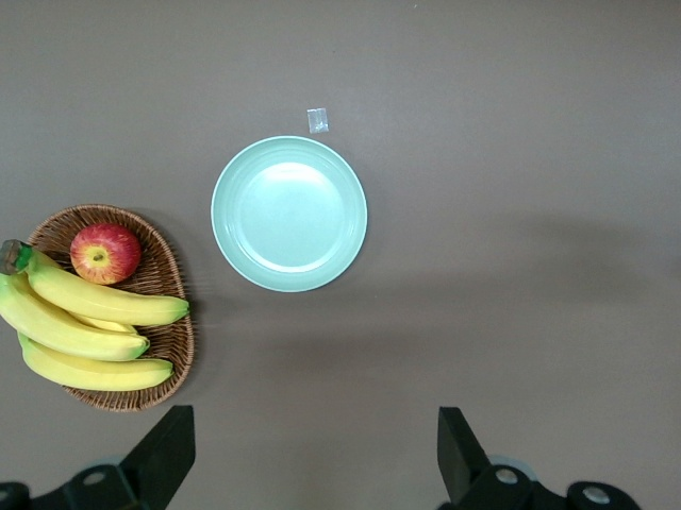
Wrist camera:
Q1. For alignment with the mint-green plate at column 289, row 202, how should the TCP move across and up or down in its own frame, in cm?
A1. 6.1 centimeters left / 10.4 centimeters up

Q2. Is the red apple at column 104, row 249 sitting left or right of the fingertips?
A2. left

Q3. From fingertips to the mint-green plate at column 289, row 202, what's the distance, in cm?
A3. 40.3 centimeters

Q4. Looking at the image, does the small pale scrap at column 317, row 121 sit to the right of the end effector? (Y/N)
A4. N

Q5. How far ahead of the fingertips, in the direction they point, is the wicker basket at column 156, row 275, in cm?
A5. 38.1 centimeters

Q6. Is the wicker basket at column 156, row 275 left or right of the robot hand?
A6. left

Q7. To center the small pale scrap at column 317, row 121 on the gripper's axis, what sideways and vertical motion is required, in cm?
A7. 2.4 centimeters left / 20.7 centimeters up

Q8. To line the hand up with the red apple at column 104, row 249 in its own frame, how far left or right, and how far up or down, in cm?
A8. 27.0 centimeters left / 4.7 centimeters up

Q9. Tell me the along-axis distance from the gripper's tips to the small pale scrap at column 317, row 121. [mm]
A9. 383 millimeters

